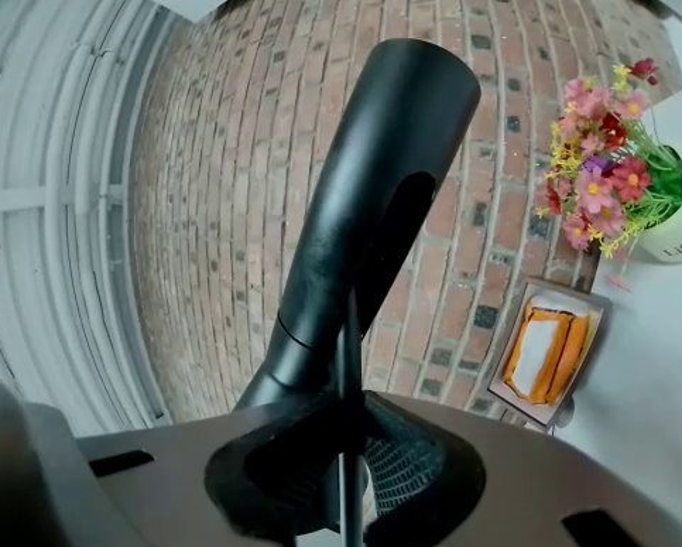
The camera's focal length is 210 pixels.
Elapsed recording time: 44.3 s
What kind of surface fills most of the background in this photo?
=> Reddish brick
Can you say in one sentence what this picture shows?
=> A fisheye view shows a large black tube-shaped object in front of a brick surface, with colourful potted flowers and a shallow frame or tray holding something orange and white on the right.
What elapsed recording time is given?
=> The elapsed recording time is 44.3 s.
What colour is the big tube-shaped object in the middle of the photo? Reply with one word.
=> Black
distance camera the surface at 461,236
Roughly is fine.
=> The depth is 13 inches.
